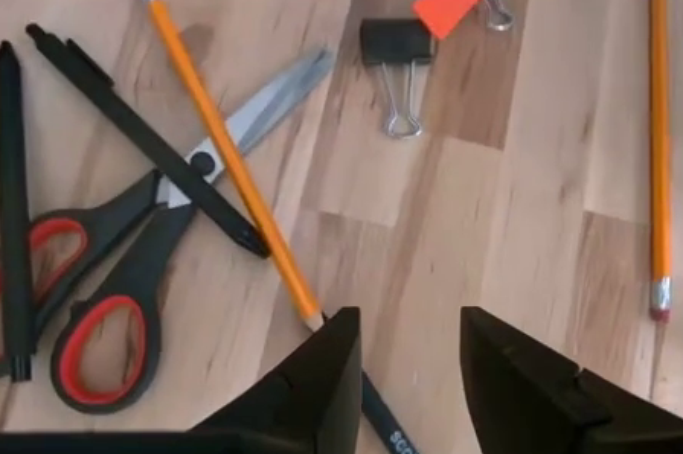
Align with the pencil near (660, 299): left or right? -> Right
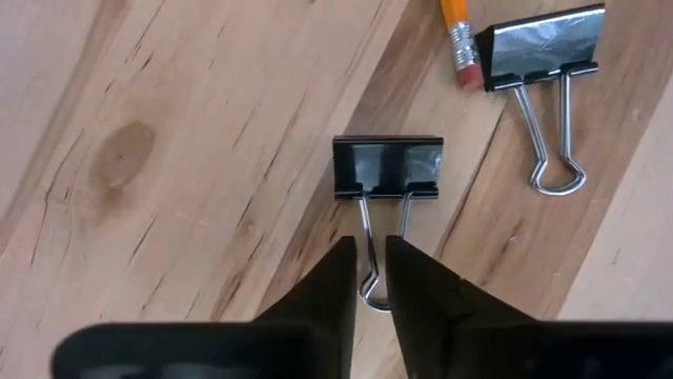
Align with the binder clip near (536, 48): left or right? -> Right
